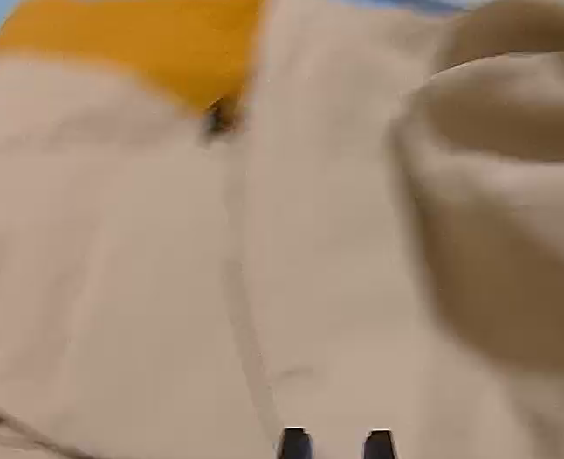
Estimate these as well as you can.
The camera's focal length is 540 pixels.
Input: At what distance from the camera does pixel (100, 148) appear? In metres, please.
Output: approx. 0.248 m
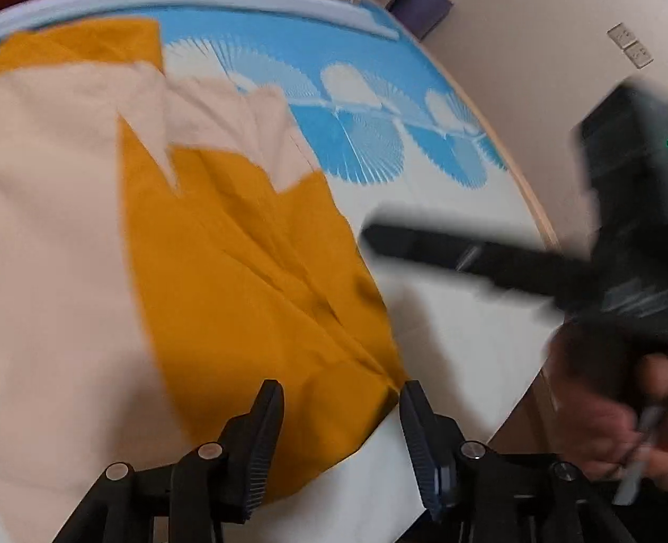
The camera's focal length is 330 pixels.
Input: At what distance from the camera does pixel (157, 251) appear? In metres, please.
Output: approx. 0.196 m
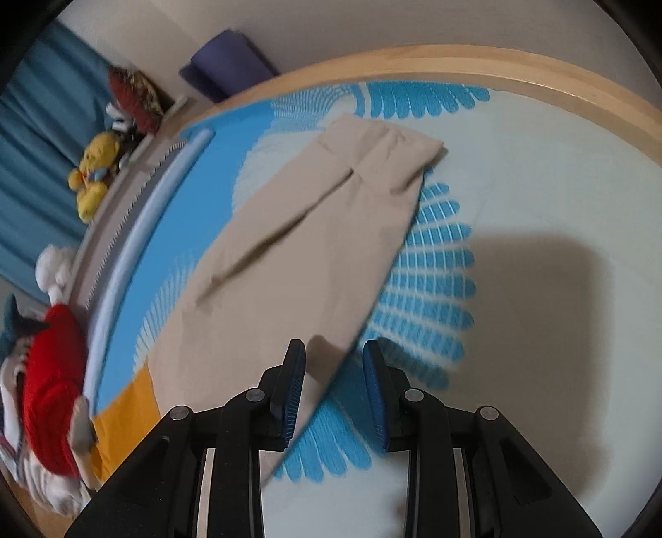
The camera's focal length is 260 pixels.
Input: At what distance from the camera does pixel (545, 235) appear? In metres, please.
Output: approx. 0.091 m
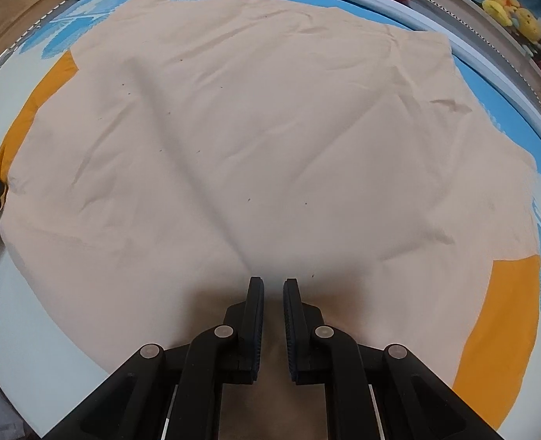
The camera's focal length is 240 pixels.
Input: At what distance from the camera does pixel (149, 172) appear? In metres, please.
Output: approx. 0.106 m
